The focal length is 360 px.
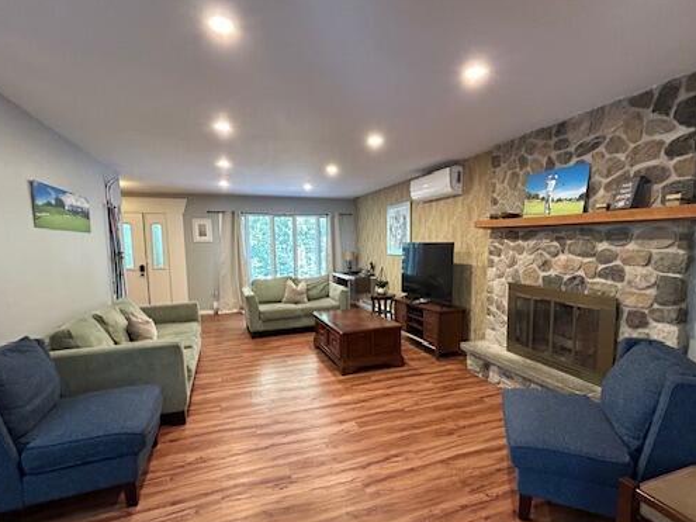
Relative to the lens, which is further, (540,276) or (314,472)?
(540,276)

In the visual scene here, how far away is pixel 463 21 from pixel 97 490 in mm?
2959

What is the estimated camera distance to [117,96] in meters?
2.59

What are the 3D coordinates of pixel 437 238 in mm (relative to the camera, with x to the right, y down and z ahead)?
(1254, -286, 5002)

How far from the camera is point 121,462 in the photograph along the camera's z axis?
72.8 inches

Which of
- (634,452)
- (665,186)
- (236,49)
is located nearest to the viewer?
(634,452)

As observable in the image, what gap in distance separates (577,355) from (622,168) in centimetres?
146

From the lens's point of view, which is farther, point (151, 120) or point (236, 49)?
point (151, 120)

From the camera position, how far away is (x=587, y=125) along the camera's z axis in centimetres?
283

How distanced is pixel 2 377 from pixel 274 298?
4.14 meters

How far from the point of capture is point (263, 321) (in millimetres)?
5397

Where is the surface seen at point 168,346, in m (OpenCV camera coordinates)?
(-1.28, 0.63, 2.64)

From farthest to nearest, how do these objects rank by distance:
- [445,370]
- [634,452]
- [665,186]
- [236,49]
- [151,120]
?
[445,370]
[151,120]
[665,186]
[236,49]
[634,452]

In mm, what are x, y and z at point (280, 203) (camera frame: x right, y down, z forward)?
(-1345, -1131, 7610)

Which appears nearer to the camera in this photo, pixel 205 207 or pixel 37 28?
pixel 37 28

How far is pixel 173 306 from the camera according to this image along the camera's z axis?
4.60 m

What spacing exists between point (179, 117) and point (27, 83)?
0.87m

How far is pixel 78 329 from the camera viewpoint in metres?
2.69

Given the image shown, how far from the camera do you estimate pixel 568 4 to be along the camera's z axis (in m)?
1.54

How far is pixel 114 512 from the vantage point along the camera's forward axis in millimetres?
1871

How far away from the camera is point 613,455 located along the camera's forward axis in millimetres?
1525

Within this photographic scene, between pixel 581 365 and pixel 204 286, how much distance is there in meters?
6.50

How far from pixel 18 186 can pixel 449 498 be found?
341 cm
